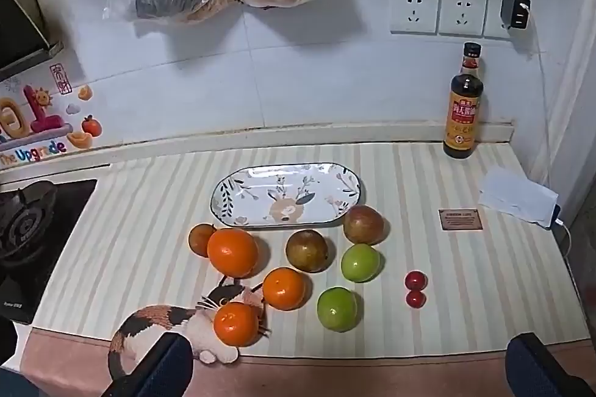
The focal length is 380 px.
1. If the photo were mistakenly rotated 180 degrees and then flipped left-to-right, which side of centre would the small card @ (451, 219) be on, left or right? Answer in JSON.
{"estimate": "right"}
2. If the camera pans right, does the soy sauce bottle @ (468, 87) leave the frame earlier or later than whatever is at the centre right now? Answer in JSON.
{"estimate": "later"}
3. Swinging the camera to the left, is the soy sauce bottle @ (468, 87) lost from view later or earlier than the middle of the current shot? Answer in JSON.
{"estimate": "earlier"}
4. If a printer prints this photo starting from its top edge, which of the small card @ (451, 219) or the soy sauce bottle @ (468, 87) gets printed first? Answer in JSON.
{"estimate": "the soy sauce bottle"}
